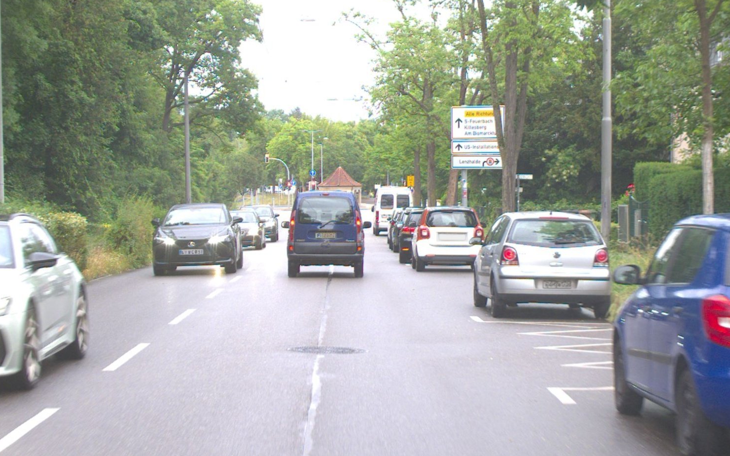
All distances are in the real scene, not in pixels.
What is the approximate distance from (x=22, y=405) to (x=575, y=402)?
4256 millimetres

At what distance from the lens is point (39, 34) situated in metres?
58.3

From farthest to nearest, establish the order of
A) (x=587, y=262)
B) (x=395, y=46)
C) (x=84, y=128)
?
(x=395, y=46)
(x=84, y=128)
(x=587, y=262)

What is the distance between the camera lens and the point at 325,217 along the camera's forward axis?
34.9 m

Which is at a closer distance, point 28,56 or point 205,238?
point 205,238

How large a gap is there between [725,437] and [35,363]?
6493mm

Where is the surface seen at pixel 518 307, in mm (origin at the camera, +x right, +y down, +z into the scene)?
(2078, 1063, 22972)

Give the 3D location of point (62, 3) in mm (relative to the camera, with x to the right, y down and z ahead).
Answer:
(-10586, -7818, 59230)

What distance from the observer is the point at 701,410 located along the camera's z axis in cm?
998

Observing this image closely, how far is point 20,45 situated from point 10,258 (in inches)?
1785

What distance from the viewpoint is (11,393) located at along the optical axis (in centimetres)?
1351

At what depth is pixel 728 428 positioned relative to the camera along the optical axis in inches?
380

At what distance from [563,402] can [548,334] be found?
274 inches

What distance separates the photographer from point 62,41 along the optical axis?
59289mm

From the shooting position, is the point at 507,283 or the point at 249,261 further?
the point at 249,261

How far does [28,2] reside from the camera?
6008 cm

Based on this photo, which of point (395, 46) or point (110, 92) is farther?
point (395, 46)

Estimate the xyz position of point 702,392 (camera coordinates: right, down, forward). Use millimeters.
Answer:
(1987, 959, 9978)

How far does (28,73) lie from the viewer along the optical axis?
6021cm

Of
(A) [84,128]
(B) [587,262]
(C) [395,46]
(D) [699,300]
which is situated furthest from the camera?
(C) [395,46]

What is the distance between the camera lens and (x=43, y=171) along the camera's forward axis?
65.9 meters

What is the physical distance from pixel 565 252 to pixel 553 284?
48 centimetres

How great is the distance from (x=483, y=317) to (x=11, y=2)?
4273 cm
